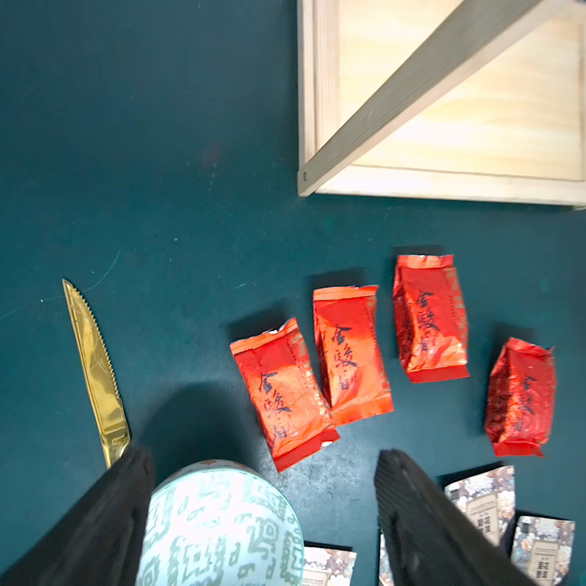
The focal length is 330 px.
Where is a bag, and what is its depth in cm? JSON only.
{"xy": [431, 322], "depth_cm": 27.1}
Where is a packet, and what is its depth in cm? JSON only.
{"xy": [356, 389], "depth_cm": 26.1}
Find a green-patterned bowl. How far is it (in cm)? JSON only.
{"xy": [223, 528], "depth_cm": 24.7}
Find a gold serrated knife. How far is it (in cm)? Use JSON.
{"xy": [93, 352], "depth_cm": 23.7}
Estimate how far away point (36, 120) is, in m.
0.232
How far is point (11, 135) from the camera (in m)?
0.228
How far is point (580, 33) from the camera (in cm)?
31.3
